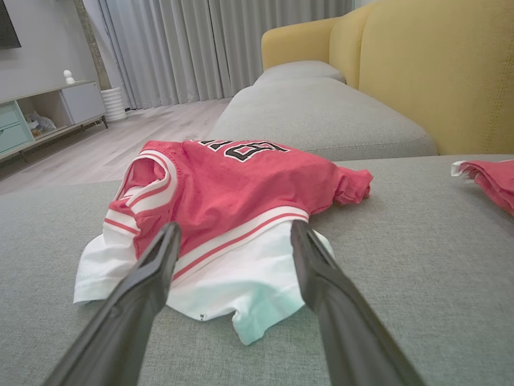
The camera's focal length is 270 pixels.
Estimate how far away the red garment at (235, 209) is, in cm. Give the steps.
Actual size ≈ 20.3 cm
Edges: (109, 209), (324, 209)
Size in the image = 324 − 109 = 215 px
Depth = focal length × actual size ÷ size in the image = 270 × 20.3 ÷ 215 = 25.5 cm
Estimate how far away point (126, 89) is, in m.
3.774
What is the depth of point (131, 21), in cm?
336.5
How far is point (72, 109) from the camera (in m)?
2.497
